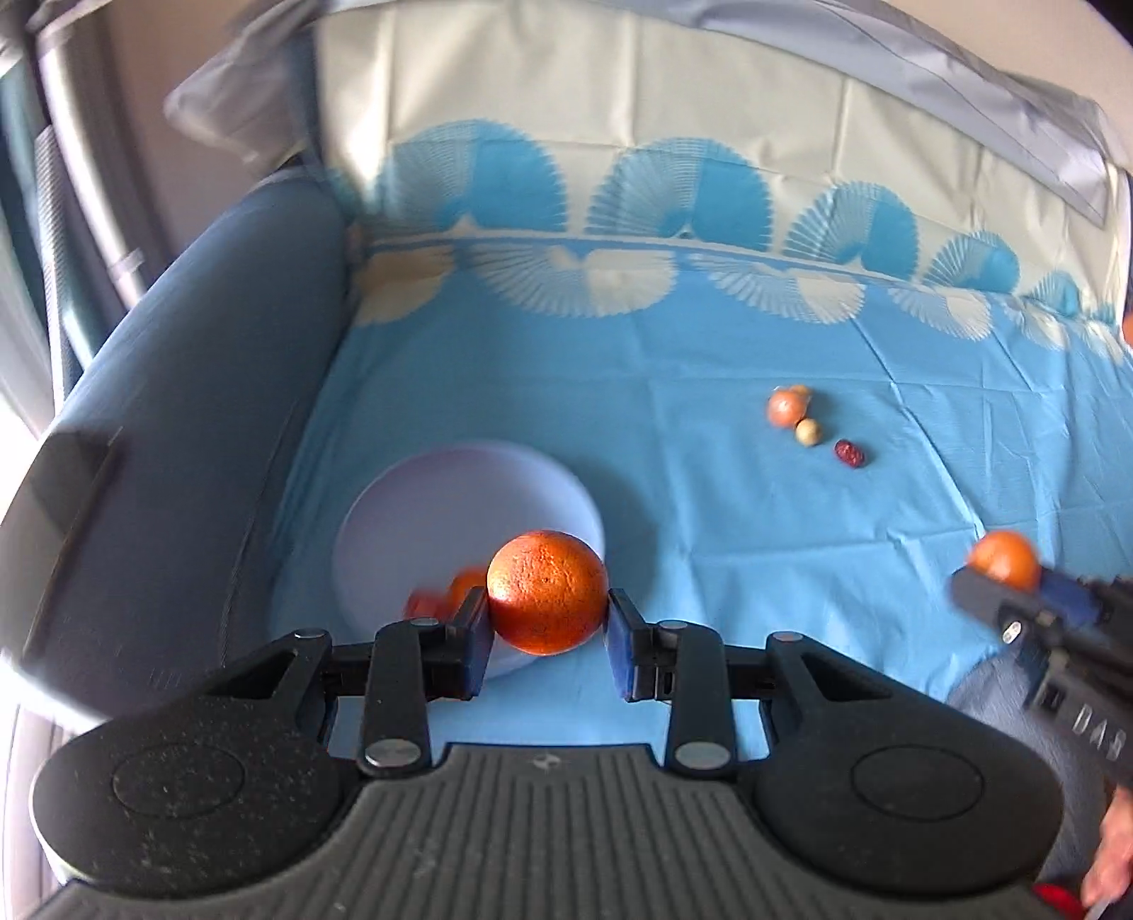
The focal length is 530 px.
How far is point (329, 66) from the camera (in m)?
0.479
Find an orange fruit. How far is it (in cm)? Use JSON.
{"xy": [549, 586], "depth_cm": 13.8}
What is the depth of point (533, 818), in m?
0.049
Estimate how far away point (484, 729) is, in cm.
31.2
